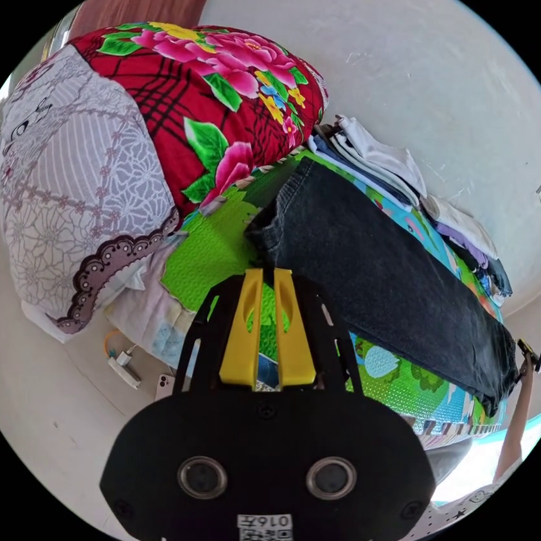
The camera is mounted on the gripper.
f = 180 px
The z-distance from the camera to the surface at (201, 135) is 18.9cm.
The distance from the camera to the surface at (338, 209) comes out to 37.9cm.
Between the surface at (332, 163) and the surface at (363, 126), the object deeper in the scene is the surface at (363, 126).
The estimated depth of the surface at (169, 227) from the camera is 21.4cm.
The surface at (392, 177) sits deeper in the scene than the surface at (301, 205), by 16.6cm.
